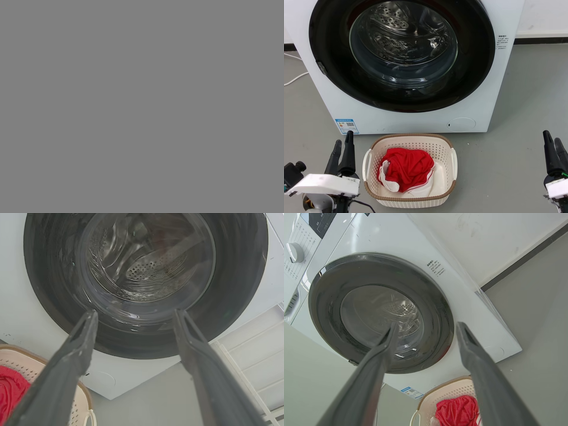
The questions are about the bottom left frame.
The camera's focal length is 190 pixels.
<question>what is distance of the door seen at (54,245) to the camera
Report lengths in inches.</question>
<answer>around 15.0 in</answer>
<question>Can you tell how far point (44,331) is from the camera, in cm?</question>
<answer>around 54.1 cm</answer>
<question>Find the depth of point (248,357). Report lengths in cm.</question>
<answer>around 189.4 cm</answer>
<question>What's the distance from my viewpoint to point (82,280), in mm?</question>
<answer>around 470 mm</answer>
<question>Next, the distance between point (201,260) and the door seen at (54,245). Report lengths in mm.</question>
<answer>around 319 mm</answer>
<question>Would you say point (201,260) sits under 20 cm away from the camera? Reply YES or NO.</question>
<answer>NO</answer>
